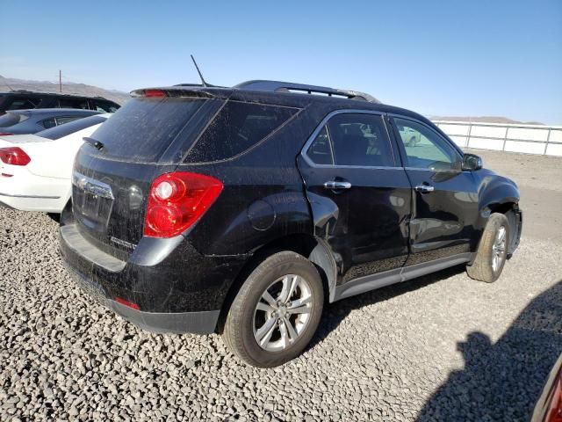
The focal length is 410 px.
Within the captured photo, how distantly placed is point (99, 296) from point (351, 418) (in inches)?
64.8

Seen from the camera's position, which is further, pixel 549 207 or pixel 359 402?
pixel 549 207

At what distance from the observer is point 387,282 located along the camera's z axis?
3389mm

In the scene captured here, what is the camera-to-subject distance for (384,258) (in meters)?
3.29

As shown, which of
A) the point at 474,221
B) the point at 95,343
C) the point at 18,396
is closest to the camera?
the point at 18,396

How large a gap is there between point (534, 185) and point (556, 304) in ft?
36.4

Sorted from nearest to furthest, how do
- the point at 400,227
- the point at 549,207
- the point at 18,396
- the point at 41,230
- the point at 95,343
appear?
the point at 18,396 → the point at 95,343 → the point at 400,227 → the point at 41,230 → the point at 549,207

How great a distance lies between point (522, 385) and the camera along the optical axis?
9.12ft

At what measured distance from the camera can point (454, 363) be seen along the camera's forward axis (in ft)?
9.87

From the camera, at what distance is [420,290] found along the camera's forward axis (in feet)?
14.1

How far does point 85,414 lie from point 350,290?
1.90 m

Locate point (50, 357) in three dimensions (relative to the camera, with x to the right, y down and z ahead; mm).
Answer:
(-1472, 934, 2623)

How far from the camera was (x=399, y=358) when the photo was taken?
3.02 m

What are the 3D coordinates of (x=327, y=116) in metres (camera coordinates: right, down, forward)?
(0.34, -0.69, 2.98)

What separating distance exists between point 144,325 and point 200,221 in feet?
2.27

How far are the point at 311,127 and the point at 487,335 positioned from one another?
230 centimetres

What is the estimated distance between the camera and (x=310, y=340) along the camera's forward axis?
2.99 meters

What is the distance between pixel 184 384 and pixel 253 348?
466 millimetres

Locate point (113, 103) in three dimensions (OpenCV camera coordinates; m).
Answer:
(-4.67, -3.01, 11.48)

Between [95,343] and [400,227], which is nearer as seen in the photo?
[95,343]

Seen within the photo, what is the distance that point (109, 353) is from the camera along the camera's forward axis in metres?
2.73

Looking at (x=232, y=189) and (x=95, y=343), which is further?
(x=95, y=343)

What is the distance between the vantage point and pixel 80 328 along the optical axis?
299 centimetres
